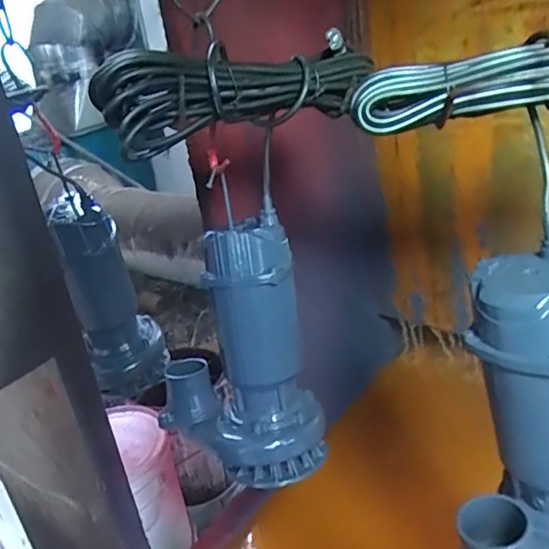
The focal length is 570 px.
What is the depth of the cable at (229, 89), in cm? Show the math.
Endpoints: (101, 114), (366, 55)
Actual span ≈ 29.2 cm
Apparent span = √((366 - 101)² + (114 - 55)²) = 271 px
Distance from the camera = focal length × actual span / apparent span = 570 × 29.2 / 271 = 61.4 cm
